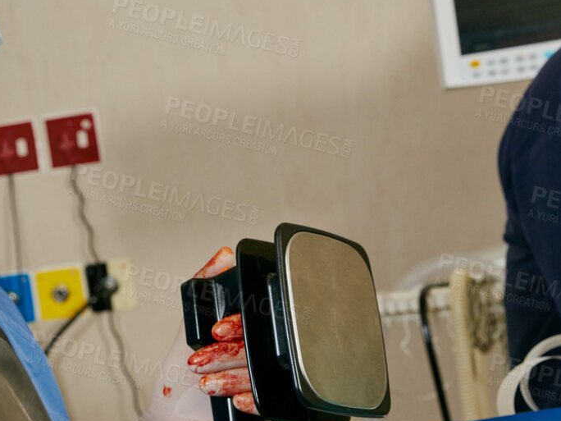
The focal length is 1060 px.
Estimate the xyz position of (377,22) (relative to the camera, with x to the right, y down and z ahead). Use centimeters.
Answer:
(21, -40, 232)

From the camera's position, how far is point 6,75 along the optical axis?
7.63ft

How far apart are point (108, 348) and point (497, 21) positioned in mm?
1102

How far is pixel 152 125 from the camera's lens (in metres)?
2.34

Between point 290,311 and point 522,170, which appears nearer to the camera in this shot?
point 290,311

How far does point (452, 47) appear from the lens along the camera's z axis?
2.30 metres

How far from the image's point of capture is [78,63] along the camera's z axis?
2.33m

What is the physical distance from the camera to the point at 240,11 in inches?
90.6

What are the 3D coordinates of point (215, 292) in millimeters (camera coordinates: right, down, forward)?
(-57, 71, 912)

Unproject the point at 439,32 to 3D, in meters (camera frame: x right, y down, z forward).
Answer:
(0.33, -0.38, 2.30)

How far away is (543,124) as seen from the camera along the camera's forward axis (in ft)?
4.71

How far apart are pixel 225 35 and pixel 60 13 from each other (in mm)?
374

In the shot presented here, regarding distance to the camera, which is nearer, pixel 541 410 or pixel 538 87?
pixel 541 410

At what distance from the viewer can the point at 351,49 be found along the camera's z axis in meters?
2.32

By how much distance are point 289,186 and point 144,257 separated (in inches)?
14.1

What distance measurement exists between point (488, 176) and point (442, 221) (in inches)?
5.4

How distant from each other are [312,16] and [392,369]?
78 centimetres

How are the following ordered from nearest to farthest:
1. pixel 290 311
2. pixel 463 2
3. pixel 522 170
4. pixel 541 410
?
1. pixel 290 311
2. pixel 541 410
3. pixel 522 170
4. pixel 463 2

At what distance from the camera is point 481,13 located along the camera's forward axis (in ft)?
7.53

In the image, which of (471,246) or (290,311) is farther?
(471,246)

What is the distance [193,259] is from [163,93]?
1.23 ft

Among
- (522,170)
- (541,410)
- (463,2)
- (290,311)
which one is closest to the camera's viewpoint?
(290,311)

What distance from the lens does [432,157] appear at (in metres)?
2.33
